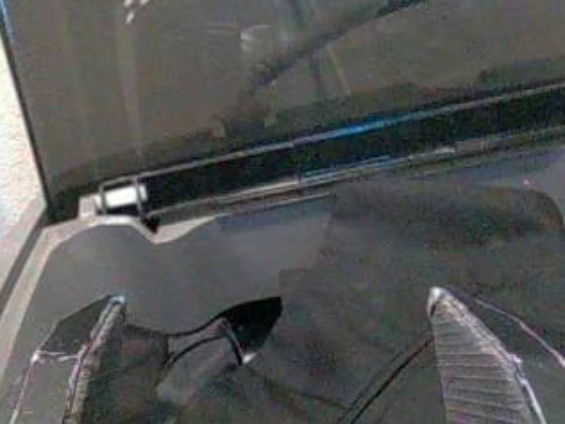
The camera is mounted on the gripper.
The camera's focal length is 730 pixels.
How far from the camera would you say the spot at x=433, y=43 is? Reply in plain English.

In camera coordinates, the spot at x=433, y=43 has a depth of 482 mm.

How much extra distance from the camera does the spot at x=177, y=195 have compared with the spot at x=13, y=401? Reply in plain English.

Seen from the camera, the spot at x=177, y=195 lies further off than the spot at x=13, y=401 by about 385 mm.

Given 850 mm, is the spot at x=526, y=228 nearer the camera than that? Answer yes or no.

Yes.

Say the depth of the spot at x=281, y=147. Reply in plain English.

The spot at x=281, y=147 lies at roughly 468 mm from the camera.

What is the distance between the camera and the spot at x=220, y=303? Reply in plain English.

The camera sees the spot at x=220, y=303 at a depth of 461 mm.

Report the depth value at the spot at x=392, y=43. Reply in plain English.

From the lens, the spot at x=392, y=43 is about 480 mm away.

